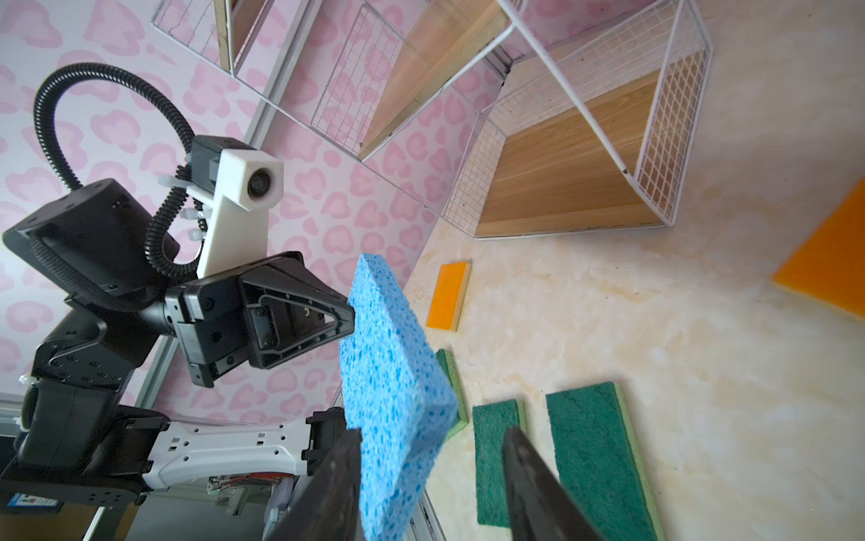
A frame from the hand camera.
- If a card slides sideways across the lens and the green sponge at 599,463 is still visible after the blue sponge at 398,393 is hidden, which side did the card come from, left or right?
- left
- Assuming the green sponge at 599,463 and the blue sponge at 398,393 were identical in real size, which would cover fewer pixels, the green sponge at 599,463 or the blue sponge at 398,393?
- the green sponge
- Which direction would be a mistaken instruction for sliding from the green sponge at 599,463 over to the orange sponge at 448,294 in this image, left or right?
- right
